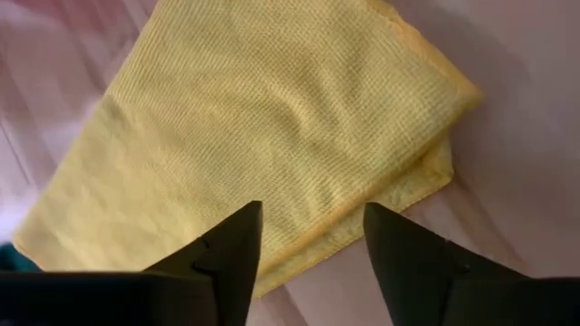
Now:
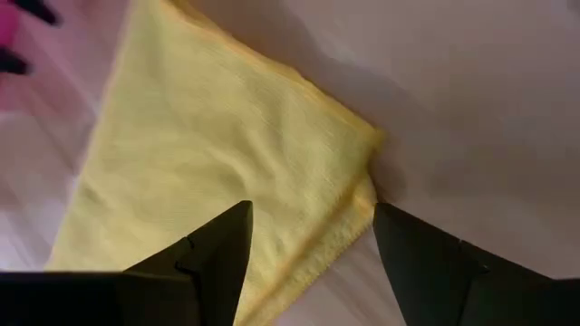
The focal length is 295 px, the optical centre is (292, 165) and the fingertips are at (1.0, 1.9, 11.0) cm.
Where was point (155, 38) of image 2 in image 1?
out of view
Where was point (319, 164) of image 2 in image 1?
[398, 116]
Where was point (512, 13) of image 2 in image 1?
out of view
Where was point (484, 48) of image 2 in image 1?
out of view
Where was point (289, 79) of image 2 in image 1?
[386, 18]
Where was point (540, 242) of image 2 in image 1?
out of view
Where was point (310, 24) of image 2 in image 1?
out of view
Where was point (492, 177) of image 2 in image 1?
out of view
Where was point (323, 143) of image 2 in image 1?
[410, 93]
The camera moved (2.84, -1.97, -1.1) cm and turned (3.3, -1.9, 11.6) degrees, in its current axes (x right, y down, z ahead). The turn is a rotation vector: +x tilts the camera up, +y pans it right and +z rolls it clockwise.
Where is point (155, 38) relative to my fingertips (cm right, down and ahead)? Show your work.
Same point in image 1: out of view, so can't triangulate
Depth by eye ~ 15.0 cm
Right of the camera ~ -7.1 cm
Down from the camera ~ -6.6 cm
From the fingertips = (right, down, depth) - fingertips = (-7.1, -6.6, 15.0) - (1.0, 1.9, 11.0) = (-8.1, -8.5, 4.0) cm
Would the fingertips close on that exact spot? no
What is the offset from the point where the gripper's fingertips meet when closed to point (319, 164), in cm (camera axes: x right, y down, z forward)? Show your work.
Same point in image 1: (398, 116)
Lens distortion: small
With the camera's turn undone = (398, 116) rotated by (-3.3, 1.9, -11.6) degrees = (398, 111)
Shift in x = 398 - 319 = 79 px
Pixels from centre = 398 - 292 = 106 px
Depth = (focal length * move right - pixels from centre * move ahead) / shift = (295 * 2.84 - 106 * (-1.1)) / 79 = (837.8 - (-116.6)) / 79 = 954.4 / 79 = 12.1 cm
Right of the camera = (x - centre x) * depth / focal length = (319 - 292) * 12.1 / 295 = 1.1 cm
Down from the camera = (y - centre y) * depth / focal length = (164 - 165) * 12.1 / 295 = 0.0 cm
From the fingertips = (right, down, depth) - fingertips = (1.1, 0.0, 12.1) - (1.0, 1.9, 11.0) = (0.1, -1.9, 1.1) cm
Would the fingertips close on that exact spot? no
